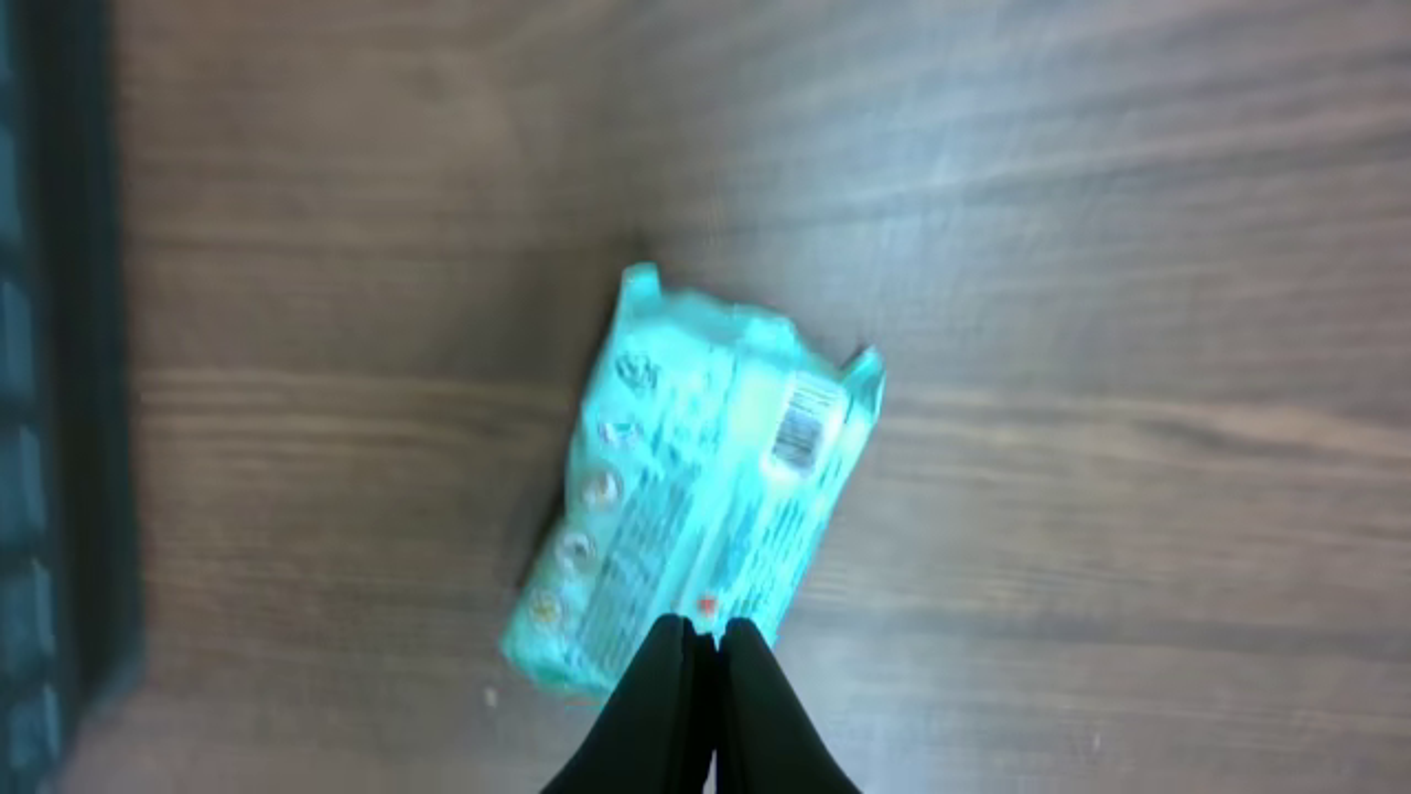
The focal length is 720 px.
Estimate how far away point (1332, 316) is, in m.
0.209
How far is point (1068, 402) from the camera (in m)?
0.216
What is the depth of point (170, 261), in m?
0.213
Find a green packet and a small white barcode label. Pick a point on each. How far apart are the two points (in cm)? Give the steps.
Green packet: pixel (728, 422), depth ~ 18.7 cm
Small white barcode label: pixel (816, 398), depth ~ 18.7 cm
Offset in the image plane ~ 2.4 cm
Depth offset = 18.7 - 18.7 = 0.0 cm
Distance = sqrt(offset in the image plane**2 + depth offset**2) = sqrt(2.4**2 + 0.0**2) = 2.4 cm
